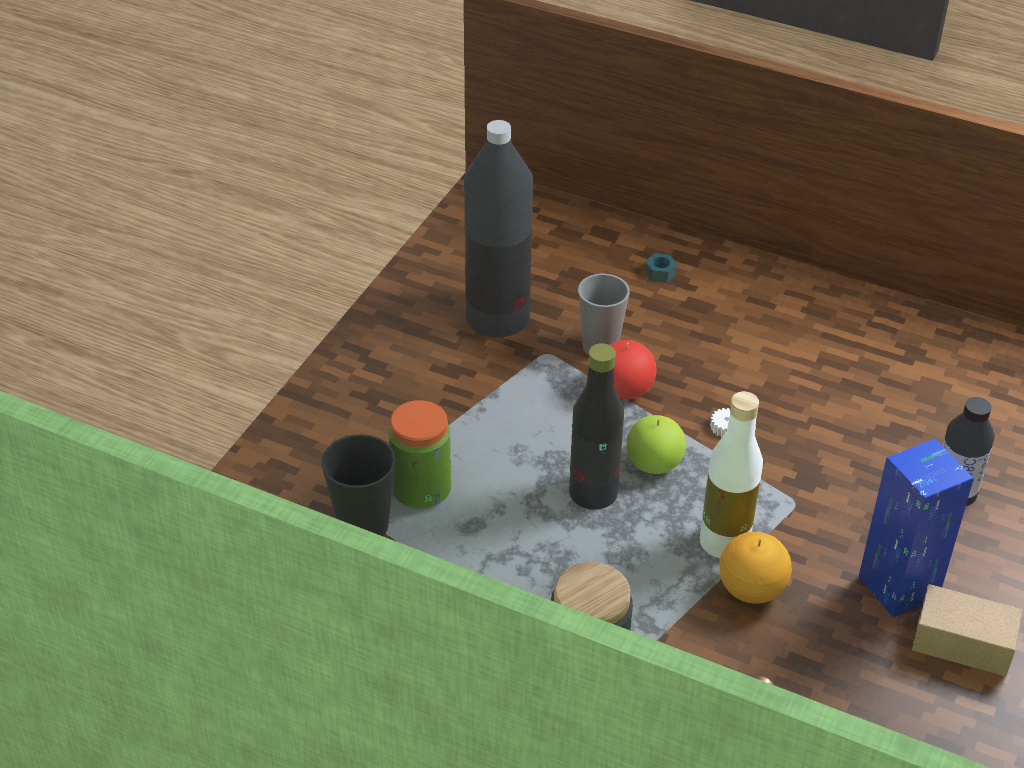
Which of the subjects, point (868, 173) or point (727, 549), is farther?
point (868, 173)

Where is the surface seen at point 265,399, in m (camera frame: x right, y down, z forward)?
(-0.520, 0.033, 3.514)

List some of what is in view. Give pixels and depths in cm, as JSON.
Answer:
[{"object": "box", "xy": [914, 525], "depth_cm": 180.2}, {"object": "nut", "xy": [660, 268], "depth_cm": 232.7}]

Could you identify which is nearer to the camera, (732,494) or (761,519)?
(732,494)

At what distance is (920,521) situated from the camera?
1794 millimetres

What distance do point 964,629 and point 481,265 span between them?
0.764 metres

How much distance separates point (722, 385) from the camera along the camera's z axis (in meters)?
2.185

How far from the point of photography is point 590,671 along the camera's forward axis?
3.984 ft

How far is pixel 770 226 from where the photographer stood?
2.357 m

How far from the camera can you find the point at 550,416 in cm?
213.9

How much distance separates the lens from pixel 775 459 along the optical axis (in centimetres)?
208.7

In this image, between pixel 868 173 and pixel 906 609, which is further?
pixel 868 173

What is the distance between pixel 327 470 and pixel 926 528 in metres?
0.680

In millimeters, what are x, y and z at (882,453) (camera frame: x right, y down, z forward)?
(467, 88, 2097)

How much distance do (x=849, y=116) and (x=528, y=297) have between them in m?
0.485

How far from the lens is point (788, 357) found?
222.6 cm

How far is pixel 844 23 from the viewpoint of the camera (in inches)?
178.55

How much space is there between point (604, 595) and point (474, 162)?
680 millimetres
